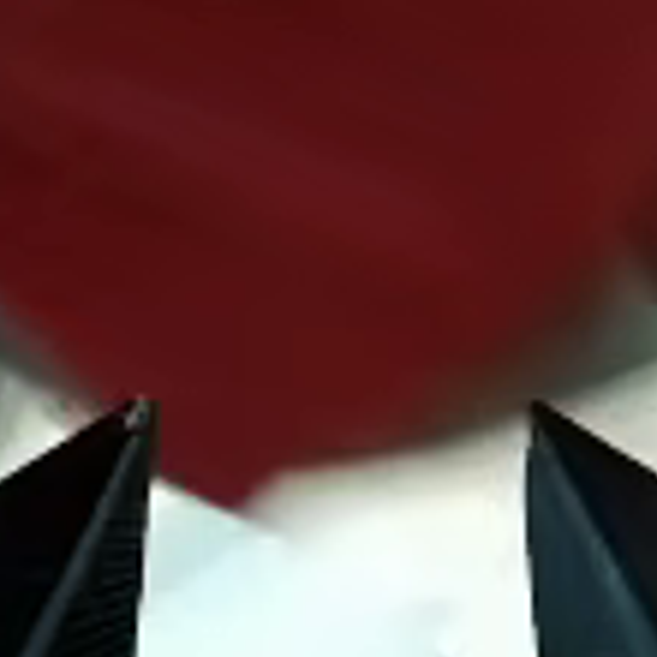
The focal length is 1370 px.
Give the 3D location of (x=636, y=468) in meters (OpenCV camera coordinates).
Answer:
(0.032, 0.015, 0.144)

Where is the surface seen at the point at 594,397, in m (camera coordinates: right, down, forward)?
(0.079, 0.020, 0.411)

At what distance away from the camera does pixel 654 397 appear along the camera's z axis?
16.29 inches

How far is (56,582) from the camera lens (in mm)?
123

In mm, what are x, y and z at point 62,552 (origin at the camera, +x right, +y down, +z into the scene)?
(-24, 20, 124)

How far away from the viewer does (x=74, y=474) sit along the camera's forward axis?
0.452 ft

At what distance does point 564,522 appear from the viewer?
0.14 metres

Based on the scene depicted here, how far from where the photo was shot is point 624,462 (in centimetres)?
14.5

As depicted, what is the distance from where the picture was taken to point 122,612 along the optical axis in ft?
0.50

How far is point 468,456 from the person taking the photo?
418mm

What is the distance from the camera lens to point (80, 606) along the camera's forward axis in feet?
0.43

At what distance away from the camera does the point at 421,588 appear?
1.439 feet
